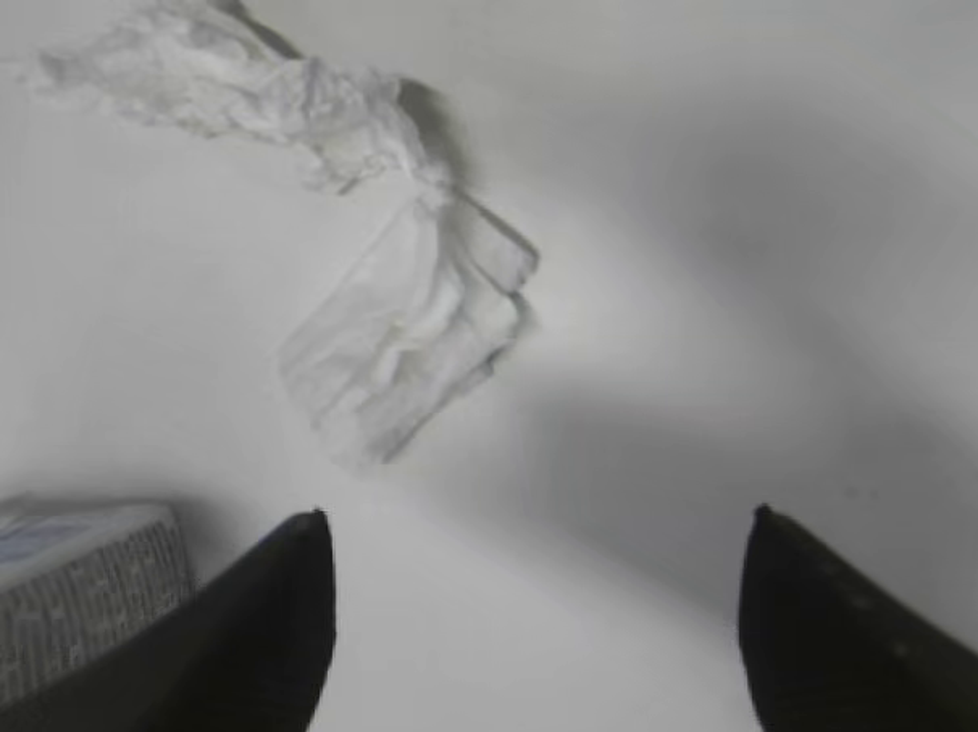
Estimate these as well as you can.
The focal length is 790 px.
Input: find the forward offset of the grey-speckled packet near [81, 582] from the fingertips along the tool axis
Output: 3.9 cm.
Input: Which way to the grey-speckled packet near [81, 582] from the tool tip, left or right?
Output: Left.
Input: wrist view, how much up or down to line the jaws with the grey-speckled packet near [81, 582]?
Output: 3.1 cm down.
